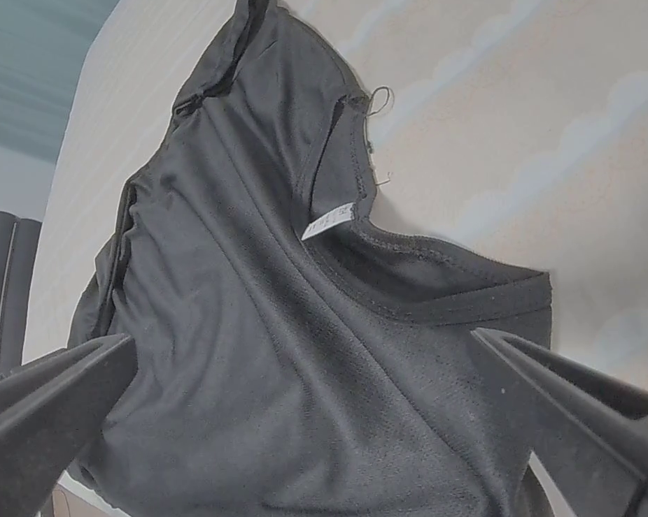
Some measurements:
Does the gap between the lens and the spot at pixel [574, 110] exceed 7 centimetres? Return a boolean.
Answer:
true
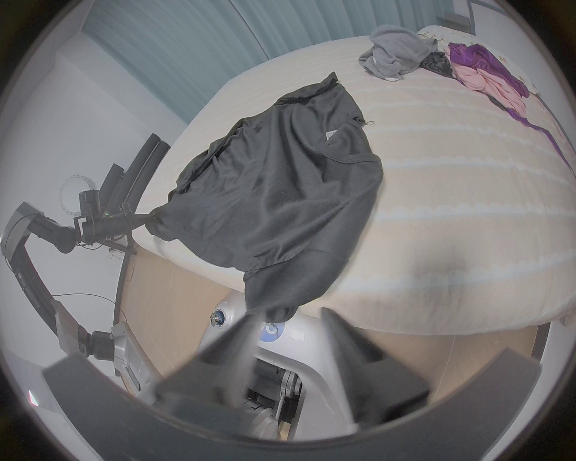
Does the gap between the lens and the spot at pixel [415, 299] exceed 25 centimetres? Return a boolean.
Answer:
false
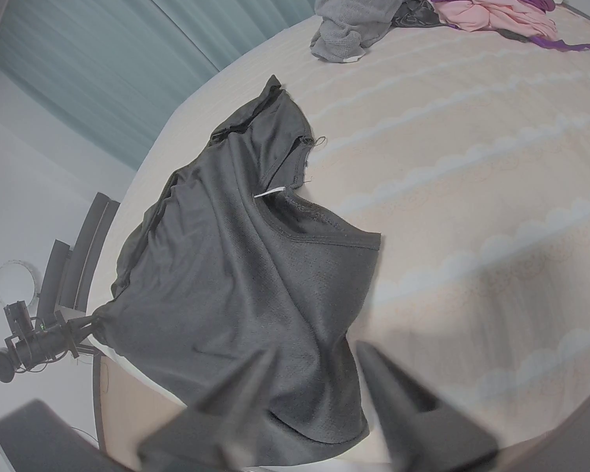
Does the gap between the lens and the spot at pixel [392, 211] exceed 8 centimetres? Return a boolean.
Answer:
true
